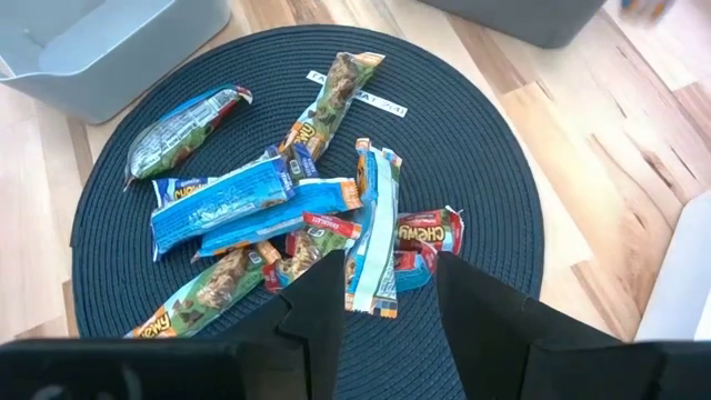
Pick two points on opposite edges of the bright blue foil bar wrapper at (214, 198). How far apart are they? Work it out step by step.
True span ≈ 3.1 cm
Endpoints: (208, 184), (225, 223)
Apparent span = √((225 − 208)² + (223 − 184)²) = 43 px
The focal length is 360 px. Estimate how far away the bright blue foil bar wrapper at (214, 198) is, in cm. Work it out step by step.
Distance from the camera = focal length × true span / apparent span = 360 × 3.1 / 43 = 26.0 cm
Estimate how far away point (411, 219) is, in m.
0.27
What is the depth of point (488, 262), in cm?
27.0
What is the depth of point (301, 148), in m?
0.28
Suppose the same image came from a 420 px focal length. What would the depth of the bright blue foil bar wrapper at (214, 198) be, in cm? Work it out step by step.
Distance from the camera = focal length × true span / apparent span = 420 × 3.1 / 43 = 30.3 cm
